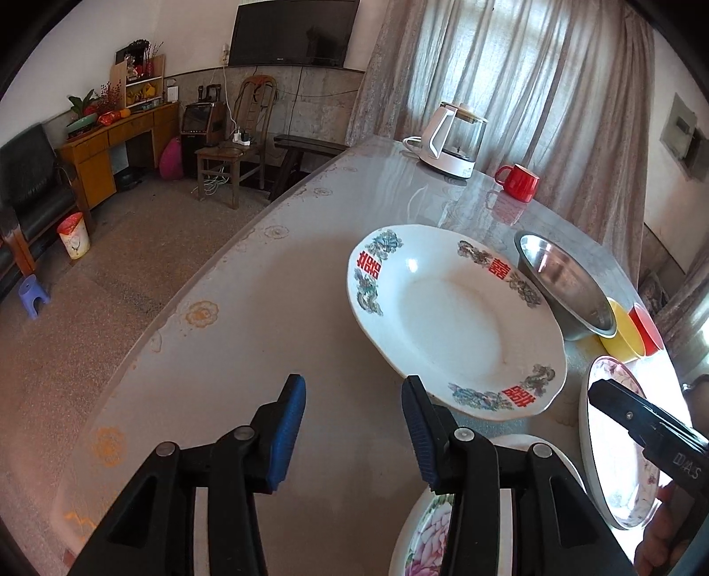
How much distance separates the camera from the surface at (313,80)? No need to be exact. Spell it out.
fifty-six inches

Measured from the camera, is the surface at (327,149) farther than the surface at (168,411)?
yes

How far from the surface at (449,346) is the surface at (246,415)? No need to be exact. Spell it out.
six inches

Please identify which of the surface at (246,415) and the surface at (449,346) is nearest the camera.
the surface at (246,415)

